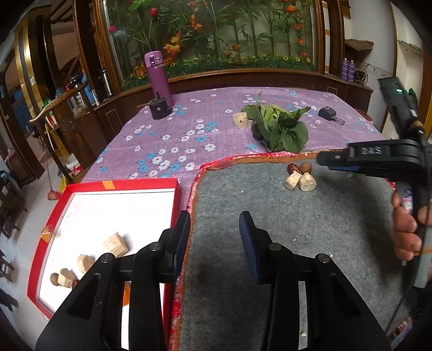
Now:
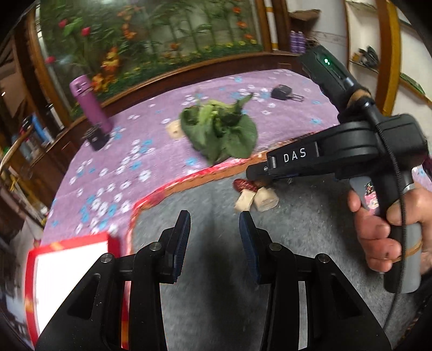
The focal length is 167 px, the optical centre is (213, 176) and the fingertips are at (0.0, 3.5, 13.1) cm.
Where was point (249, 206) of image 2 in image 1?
[295, 184]
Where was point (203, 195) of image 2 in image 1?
[263, 169]
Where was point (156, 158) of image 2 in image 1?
[221, 137]
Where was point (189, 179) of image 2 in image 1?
[252, 156]
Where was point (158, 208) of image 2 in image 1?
[225, 170]
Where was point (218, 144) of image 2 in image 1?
[278, 138]
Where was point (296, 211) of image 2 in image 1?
[325, 196]
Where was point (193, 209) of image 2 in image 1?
[254, 177]
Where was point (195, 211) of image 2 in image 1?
[255, 179]
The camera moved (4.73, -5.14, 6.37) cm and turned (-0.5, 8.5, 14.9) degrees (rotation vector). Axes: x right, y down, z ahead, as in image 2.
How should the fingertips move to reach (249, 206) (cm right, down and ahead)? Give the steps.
Same point in image 1: (295, 184)
Lens distortion: too large to triangulate
Depth by eye ≈ 17.1 cm
Right of the camera = (x − centre x) × depth ÷ focal length = (249 − 213) × 17.1 ÷ 167 = 3.7 cm
Down from the camera = (y − centre y) × depth ÷ focal length = (206 − 176) × 17.1 ÷ 167 = 3.1 cm
From the fingertips = (right, down, depth) − fingertips = (3.7, 3.1, 17.1) − (0.0, 3.5, 13.1) = (3.7, -0.4, 4.0) cm
Between the fingers? no
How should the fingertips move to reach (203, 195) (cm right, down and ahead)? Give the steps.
Same point in image 1: (263, 169)
Lens distortion: small
With the camera's turn undone = (263, 169) rotated by (0.5, -8.5, -14.9) degrees = (234, 159)
Parallax in y = 159 − 195 = -36 px
Pixels from centre = 159 − 176 = -17 px
Depth = (focal length × move down − pixels from centre × move ahead) ÷ parallax = (167 × (-5.14) − (-17) × 6.37) ÷ (-36) = (-858.38 − (-108.29)) ÷ (-36) = -750.09 ÷ (-36) = 20.8 cm
Right of the camera = (x − centre x) × depth ÷ focal length = (203 − 213) × 20.8 ÷ 167 = -1.2 cm
Down from the camera = (y − centre y) × depth ÷ focal length = (195 − 176) × 20.8 ÷ 167 = 2.4 cm
From the fingertips = (right, down, depth) − fingertips = (-1.2, 2.4, 20.8) − (0.0, 3.5, 13.1) = (-1.2, -1.1, 7.7) cm
Between the fingers? no
